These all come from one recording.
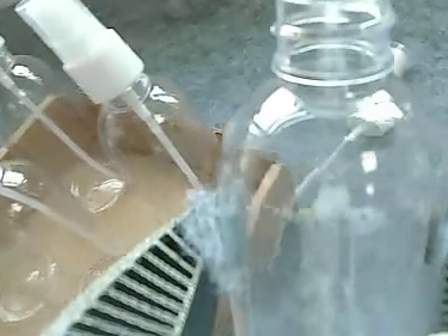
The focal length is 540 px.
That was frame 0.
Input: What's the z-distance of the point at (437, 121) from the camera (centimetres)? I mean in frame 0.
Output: approximately 26.9 cm
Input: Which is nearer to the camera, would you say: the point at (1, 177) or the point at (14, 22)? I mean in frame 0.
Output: the point at (1, 177)
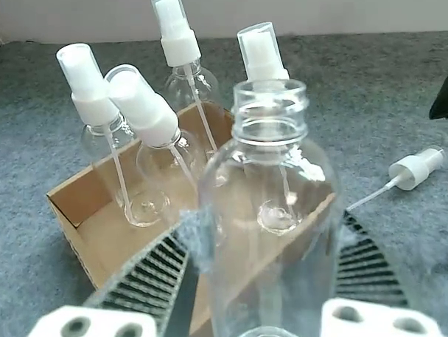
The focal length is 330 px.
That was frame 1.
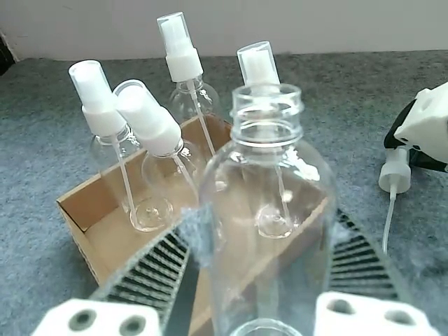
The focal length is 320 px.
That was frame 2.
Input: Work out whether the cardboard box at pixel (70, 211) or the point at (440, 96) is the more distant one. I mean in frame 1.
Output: the cardboard box at pixel (70, 211)
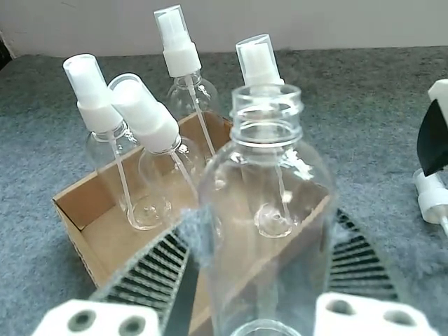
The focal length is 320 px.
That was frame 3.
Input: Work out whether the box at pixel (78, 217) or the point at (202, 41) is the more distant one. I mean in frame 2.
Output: the point at (202, 41)
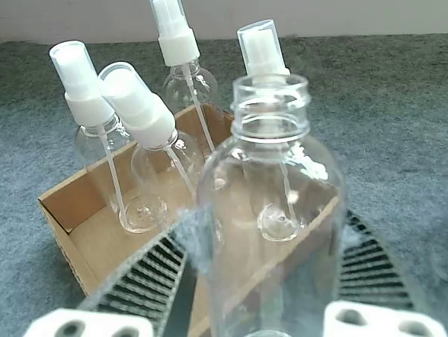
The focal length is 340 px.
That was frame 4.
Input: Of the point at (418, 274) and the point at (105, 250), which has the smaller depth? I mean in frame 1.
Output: the point at (418, 274)
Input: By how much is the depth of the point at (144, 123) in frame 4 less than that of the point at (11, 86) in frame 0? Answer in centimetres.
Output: 8.4 cm
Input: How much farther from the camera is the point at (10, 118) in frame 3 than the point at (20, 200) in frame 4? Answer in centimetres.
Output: 10.5 cm
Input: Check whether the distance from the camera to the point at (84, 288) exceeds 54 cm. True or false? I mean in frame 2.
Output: false
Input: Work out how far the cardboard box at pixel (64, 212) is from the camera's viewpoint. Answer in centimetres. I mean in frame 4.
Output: approximately 26.0 cm
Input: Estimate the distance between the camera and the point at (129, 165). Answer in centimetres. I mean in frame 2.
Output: approximately 22.3 cm
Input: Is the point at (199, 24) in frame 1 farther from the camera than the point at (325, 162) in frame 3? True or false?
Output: true
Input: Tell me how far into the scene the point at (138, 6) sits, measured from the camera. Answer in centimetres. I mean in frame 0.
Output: approximately 41.0 cm
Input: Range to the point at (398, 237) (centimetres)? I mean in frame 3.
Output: approximately 23.1 cm
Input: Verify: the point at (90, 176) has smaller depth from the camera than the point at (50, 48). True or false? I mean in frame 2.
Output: true
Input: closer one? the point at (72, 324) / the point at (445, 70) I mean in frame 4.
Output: the point at (72, 324)
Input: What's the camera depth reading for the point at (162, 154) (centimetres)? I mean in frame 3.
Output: approximately 17.5 cm
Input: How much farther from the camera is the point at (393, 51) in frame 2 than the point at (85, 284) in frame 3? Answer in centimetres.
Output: 16.8 cm
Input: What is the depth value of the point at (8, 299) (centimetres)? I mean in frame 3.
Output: approximately 23.7 cm
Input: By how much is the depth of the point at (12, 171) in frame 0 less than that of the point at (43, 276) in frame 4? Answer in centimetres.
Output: 4.2 cm
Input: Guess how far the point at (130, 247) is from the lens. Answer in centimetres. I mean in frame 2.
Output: approximately 25.6 cm
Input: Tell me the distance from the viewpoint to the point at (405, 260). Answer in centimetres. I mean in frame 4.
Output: approximately 22.4 cm
